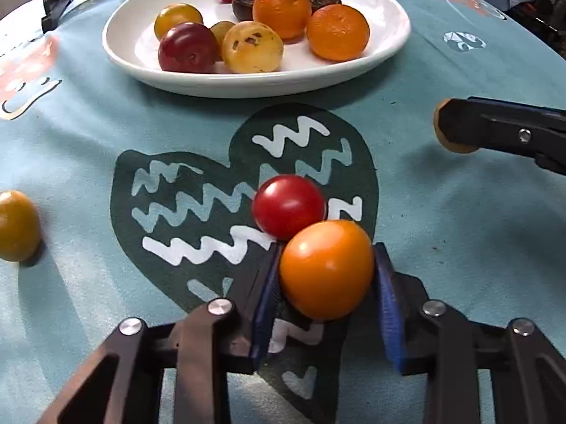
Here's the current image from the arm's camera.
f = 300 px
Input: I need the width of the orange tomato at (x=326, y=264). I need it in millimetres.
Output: 34 mm
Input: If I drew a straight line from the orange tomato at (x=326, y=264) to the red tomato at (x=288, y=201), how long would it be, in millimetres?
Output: 34 mm
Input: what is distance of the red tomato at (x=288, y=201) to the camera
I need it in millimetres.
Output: 121 mm
